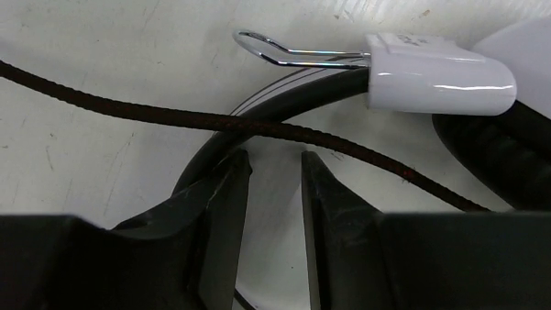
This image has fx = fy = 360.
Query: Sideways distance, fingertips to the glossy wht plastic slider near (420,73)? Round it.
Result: Right by 4 cm
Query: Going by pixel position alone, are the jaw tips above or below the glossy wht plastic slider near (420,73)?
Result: Below
